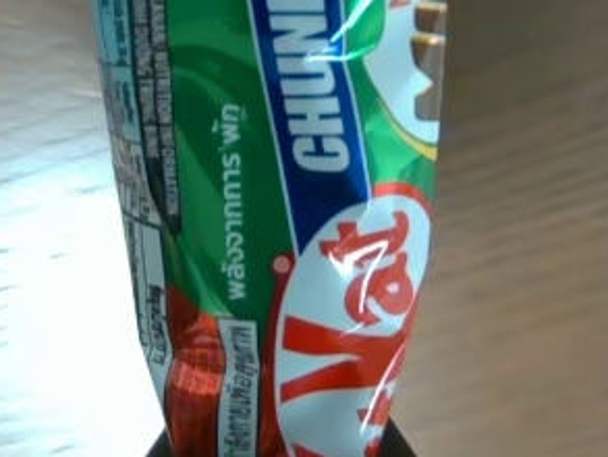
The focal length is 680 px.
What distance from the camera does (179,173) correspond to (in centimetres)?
6.1

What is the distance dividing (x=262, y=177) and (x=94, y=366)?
3.44 inches

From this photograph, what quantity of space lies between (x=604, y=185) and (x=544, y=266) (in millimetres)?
18

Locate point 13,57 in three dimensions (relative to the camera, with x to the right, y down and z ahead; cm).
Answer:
(-4.6, -2.7, 10.4)

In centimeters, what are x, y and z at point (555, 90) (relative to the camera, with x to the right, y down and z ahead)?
(4.2, -2.3, 11.5)

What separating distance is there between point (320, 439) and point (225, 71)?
0.116 ft

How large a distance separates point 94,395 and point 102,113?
0.059 meters

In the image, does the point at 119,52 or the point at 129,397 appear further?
the point at 129,397

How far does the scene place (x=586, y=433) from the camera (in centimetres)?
15.1

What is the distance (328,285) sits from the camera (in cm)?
6.2

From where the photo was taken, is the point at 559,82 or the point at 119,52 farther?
the point at 559,82

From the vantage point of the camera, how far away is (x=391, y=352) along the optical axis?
6.5cm

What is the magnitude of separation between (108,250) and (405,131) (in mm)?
75

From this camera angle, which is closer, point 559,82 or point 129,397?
point 559,82

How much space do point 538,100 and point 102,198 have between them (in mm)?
77

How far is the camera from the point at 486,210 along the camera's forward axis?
0.124 m

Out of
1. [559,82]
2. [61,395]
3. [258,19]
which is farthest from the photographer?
[61,395]

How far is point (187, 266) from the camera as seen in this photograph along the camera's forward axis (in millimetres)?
63

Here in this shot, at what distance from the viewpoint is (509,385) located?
14.3 centimetres

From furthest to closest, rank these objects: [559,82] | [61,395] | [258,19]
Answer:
[61,395]
[559,82]
[258,19]

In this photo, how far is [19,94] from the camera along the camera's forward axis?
0.107m

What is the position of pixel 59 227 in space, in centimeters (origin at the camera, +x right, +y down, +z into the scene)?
(-4.4, 0.0, 11.8)

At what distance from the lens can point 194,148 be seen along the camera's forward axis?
2.36 inches
